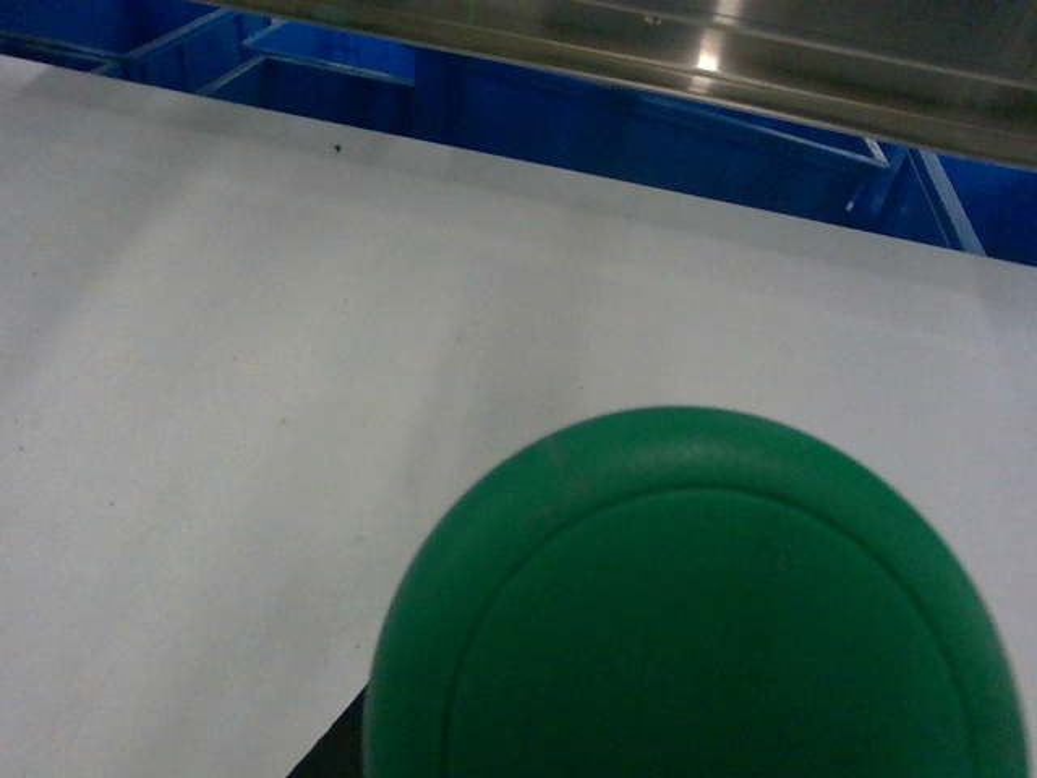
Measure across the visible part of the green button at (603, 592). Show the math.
Physical size: about 6.1 cm
Edge pixels: (397, 592), (977, 592)
Apparent size = 977 - 397 = 580 px
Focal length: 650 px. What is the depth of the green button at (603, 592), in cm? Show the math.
Depth = focal length * physical size / apparent size = 650 * 6.1 / 580 = 6.8 cm
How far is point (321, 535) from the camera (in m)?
0.254
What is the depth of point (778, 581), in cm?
6.2
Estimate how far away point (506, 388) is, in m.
0.304
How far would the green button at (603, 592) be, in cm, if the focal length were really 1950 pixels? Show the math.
Depth = focal length * physical size / apparent size = 1950 * 6.1 / 580 = 20.5 cm
